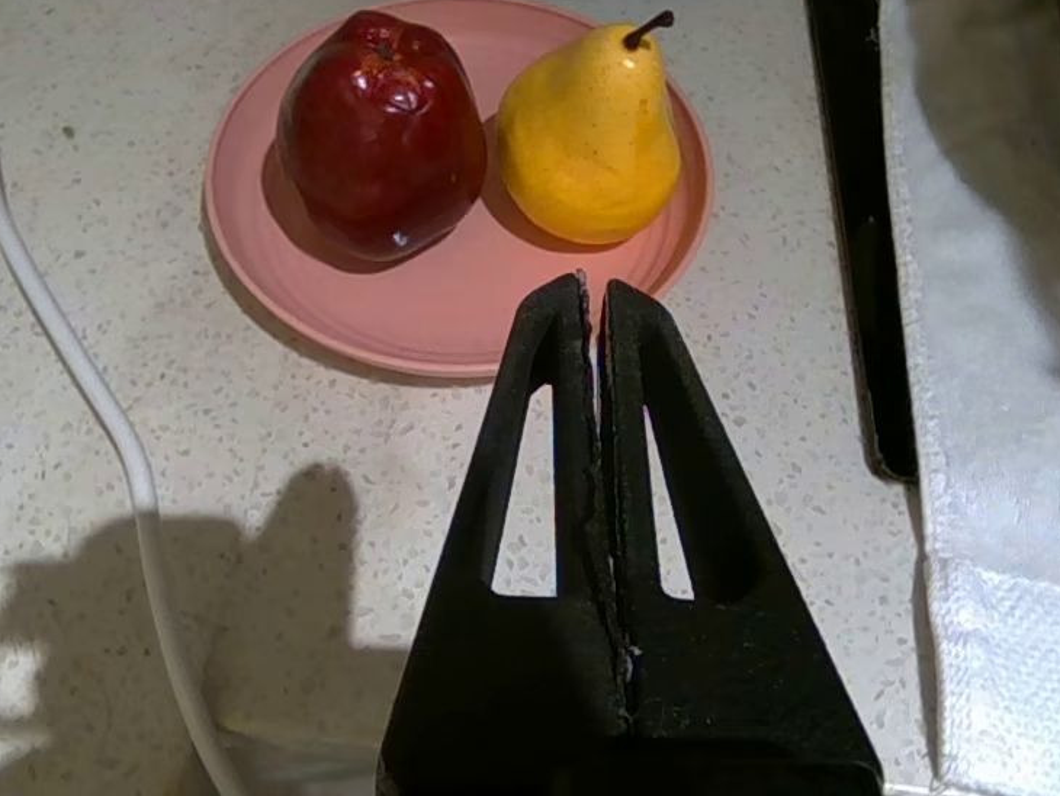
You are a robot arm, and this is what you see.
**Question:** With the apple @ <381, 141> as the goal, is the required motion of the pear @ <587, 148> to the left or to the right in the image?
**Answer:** left

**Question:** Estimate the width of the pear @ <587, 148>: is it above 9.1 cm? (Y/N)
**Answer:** N

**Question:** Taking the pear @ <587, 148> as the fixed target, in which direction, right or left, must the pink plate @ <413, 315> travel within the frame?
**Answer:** right

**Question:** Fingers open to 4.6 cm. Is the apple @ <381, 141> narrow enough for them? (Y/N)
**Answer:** N

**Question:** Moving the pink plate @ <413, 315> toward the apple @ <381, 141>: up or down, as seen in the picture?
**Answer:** up

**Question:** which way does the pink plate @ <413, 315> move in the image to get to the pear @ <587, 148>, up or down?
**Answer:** up

